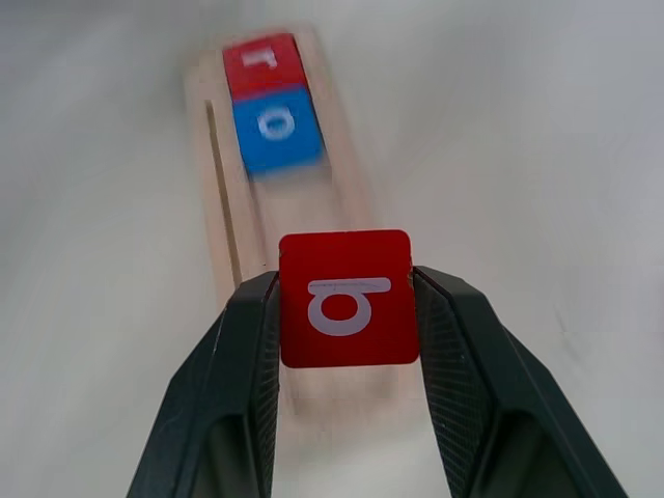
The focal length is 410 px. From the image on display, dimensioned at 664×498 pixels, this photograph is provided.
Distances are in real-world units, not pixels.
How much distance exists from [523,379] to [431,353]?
2.6cm

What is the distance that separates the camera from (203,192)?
0.17 metres

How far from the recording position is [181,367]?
0.216 ft

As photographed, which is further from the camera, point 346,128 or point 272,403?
point 346,128

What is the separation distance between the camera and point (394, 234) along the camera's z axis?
102mm

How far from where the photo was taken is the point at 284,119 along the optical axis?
166 mm

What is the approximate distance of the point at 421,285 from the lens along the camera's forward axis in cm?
9.1

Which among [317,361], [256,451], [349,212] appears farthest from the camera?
[349,212]

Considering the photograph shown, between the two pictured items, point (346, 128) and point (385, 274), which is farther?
point (346, 128)

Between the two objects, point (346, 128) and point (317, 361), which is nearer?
point (317, 361)

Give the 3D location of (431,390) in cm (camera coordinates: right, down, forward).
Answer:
(2.2, 3.0, 8.7)

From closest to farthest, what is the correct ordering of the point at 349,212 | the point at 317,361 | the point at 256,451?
the point at 256,451 < the point at 317,361 < the point at 349,212

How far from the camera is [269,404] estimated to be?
0.232ft

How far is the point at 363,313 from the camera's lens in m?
0.10

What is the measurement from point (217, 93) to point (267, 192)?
0.178 feet

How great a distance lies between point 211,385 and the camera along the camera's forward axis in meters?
0.06

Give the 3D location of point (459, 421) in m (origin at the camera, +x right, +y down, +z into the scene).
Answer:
(0.022, 0.029, 0.069)

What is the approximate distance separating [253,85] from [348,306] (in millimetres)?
117

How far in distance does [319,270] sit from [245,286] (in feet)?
0.06

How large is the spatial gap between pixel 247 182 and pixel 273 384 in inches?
4.08

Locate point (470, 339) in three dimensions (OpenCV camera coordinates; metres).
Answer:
(0.023, 0.015, 0.066)

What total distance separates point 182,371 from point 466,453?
48mm

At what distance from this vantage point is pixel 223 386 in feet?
0.20
